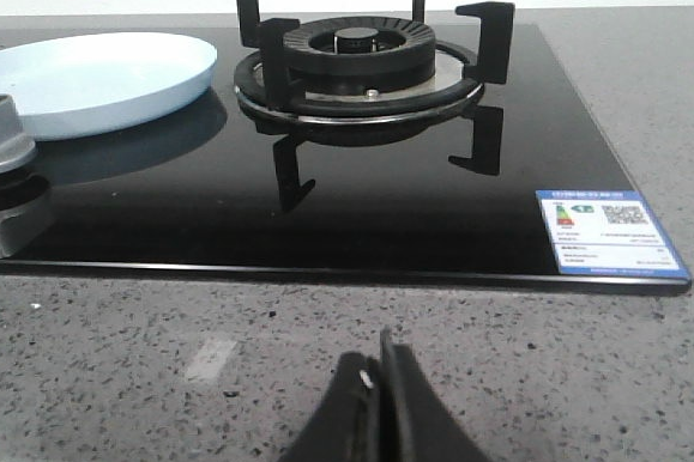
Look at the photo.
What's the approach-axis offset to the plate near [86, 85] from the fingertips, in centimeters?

34.3 centimeters

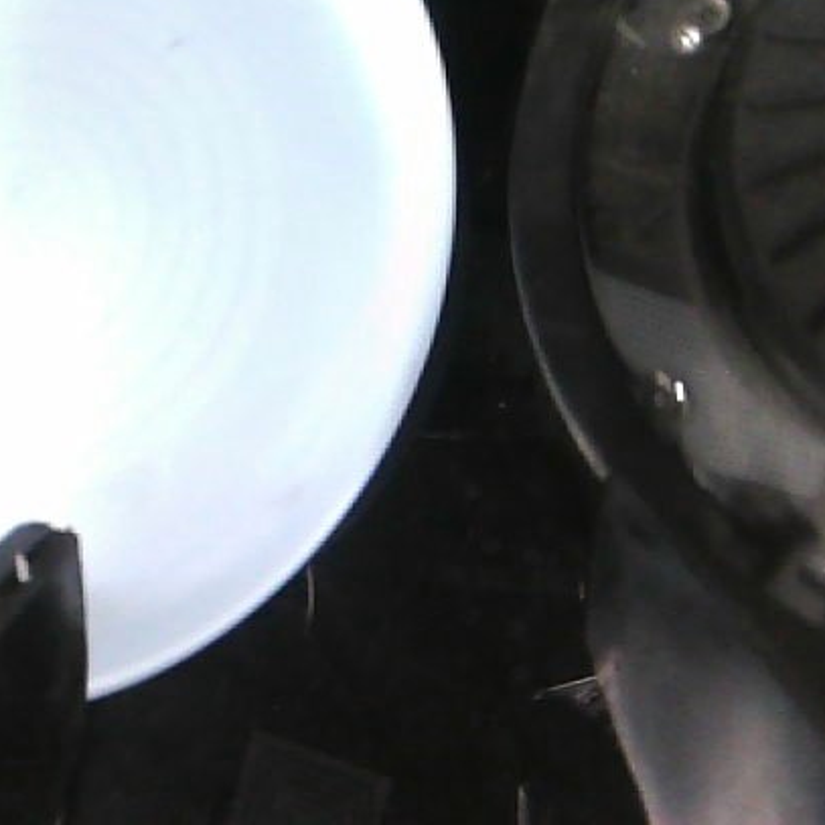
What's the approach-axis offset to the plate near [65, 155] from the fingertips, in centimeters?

10.8 centimeters

